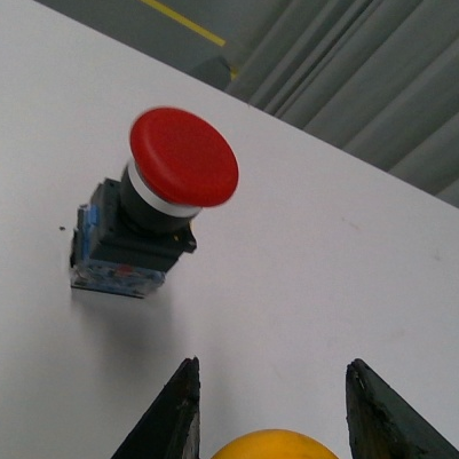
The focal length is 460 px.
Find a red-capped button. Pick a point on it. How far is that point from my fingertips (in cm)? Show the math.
Where the fingertips would meet: pixel (258, 375), depth ≈ 10.0 cm
Red-capped button: pixel (188, 164), depth ≈ 13.9 cm
Ahead = object depth - fingertip depth = 13.9 - 10.0 = 3.9 cm
Right of the fingertips ≈ -1.8 cm
Down from the fingertips ≈ -5.6 cm
Distance = √(ahead² + right² + down²) = √(3.9² + (-1.8)² + (-5.6)²) = 7.1 cm
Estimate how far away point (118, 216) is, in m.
0.160
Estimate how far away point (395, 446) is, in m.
0.072
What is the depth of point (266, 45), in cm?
139.8
